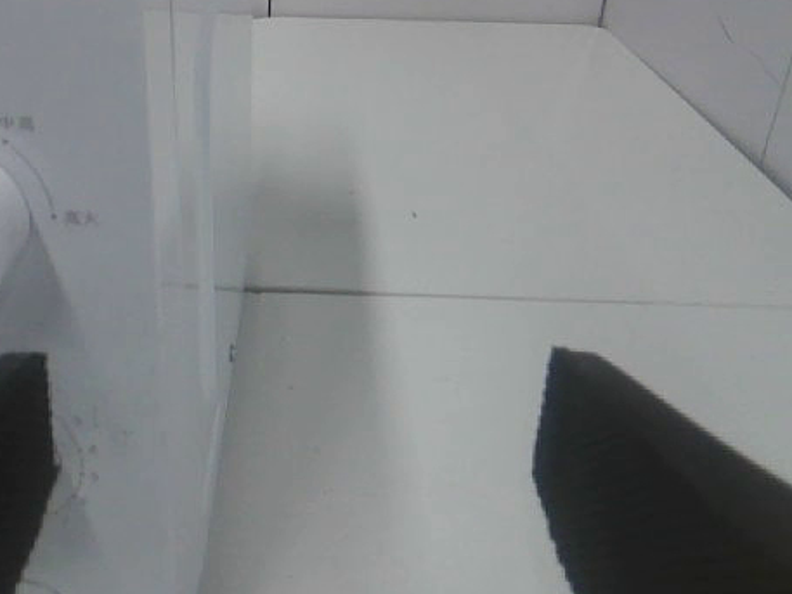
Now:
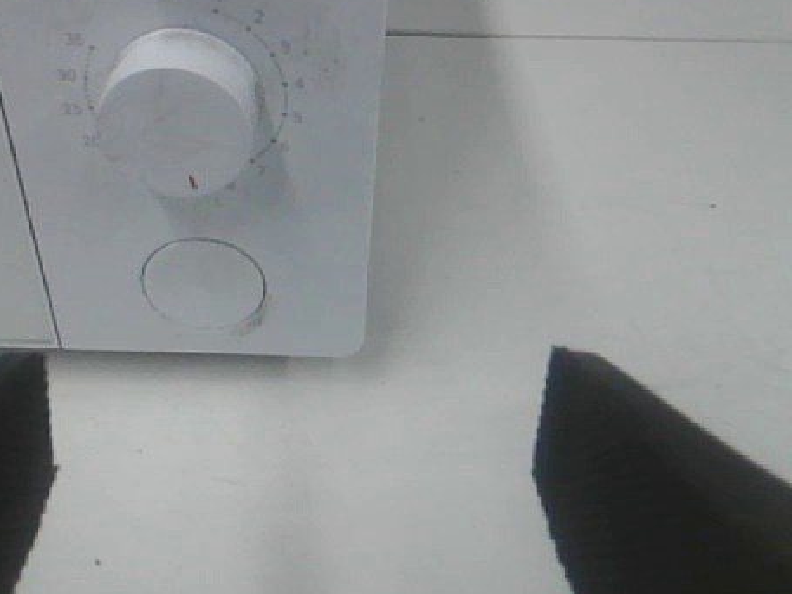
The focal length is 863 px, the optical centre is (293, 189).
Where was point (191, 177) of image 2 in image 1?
out of view
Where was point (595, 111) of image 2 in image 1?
[453, 378]
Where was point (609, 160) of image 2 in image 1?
[459, 433]
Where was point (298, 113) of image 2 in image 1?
[95, 474]
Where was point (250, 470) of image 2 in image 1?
out of view
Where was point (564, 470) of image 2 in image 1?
on the gripper
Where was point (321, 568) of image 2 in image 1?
out of view
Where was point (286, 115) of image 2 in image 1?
[84, 475]
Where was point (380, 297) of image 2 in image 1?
out of view
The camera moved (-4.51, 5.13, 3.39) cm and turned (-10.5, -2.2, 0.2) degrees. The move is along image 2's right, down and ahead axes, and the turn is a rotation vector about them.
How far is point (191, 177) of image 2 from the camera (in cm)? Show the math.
Same point in image 1: out of view, so can't triangulate
Depth by eye ≈ 20.6 cm
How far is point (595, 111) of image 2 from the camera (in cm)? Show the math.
Same point in image 1: (453, 378)
Lens distortion: small
With the camera's turn undone = (453, 378) rotated by (10.5, 2.2, -0.2) degrees = (484, 217)
Shift in x = 484 - 595 = -111 px
Pixels from centre = 484 - 293 = 191 px
Depth = (focal length · move right - pixels from centre · move ahead) / shift = (863 · (-4.51) - 191 · 3.39) / (-111) = (-3892.13 - 647.49) / (-111) = -4539.62 / (-111) = 40.9 cm
